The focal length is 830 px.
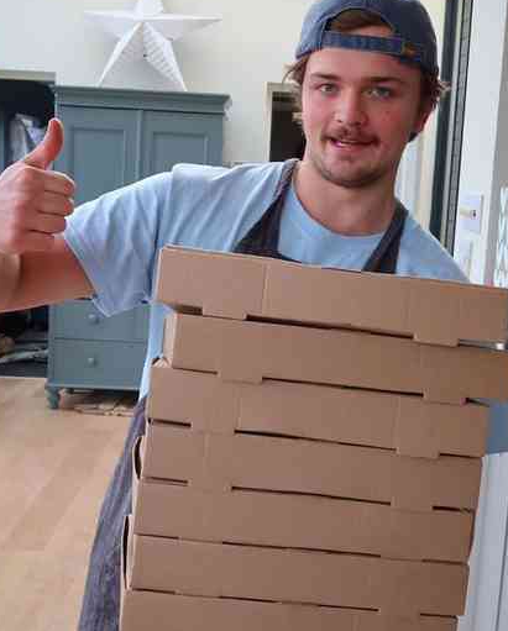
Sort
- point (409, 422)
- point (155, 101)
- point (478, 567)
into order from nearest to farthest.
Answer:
1. point (409, 422)
2. point (478, 567)
3. point (155, 101)

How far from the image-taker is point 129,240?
1.13 meters

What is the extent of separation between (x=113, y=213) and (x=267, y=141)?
432cm

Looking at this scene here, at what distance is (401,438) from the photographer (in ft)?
2.88

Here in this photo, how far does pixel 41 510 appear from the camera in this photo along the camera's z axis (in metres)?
3.43

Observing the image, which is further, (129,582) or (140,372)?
(140,372)

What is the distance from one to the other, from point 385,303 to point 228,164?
4561mm

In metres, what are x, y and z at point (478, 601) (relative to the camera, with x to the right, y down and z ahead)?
(0.49, 0.63, 1.81)

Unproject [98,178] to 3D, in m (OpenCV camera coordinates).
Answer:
(-0.90, -0.79, 4.87)

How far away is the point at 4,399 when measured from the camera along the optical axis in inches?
200

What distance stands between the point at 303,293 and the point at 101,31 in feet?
15.8

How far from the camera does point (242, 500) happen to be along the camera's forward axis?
89 cm

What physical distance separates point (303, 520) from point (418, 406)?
174mm

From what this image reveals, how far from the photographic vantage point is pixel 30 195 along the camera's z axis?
93 cm

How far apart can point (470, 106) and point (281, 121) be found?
186 inches

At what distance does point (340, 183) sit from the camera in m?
1.09

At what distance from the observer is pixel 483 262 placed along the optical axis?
201 cm

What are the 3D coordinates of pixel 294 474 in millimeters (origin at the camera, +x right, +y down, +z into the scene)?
(44, 170, 887)

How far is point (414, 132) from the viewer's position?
3.76 feet

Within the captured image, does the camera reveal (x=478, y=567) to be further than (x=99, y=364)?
No

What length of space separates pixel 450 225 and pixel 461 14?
0.94 metres

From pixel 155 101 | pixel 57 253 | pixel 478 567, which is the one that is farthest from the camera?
pixel 155 101

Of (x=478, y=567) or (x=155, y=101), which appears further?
(x=155, y=101)
